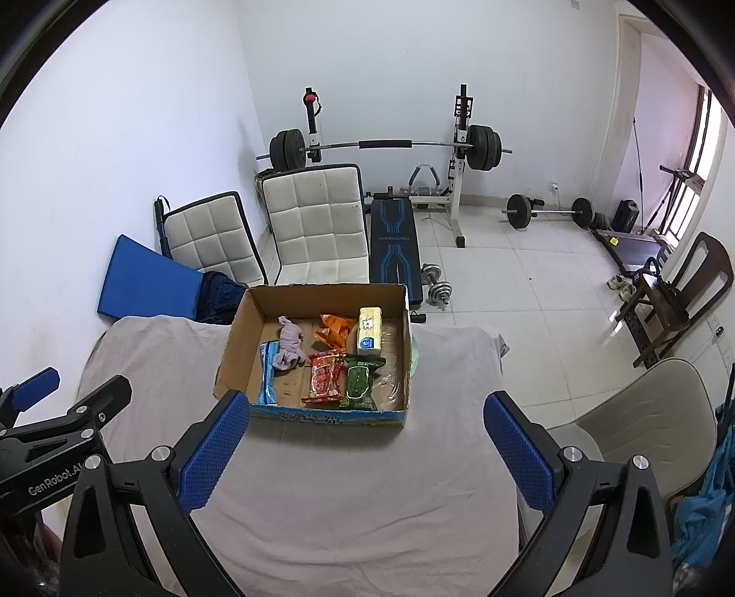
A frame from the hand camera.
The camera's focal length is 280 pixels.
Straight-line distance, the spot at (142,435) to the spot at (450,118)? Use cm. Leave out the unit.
236.9
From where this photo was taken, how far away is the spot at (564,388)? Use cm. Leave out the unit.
118.7
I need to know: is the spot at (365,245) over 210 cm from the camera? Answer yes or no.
no
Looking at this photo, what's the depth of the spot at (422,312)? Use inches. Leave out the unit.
61.7
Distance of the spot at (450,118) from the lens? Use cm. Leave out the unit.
165.1
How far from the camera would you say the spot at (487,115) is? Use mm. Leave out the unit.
1583
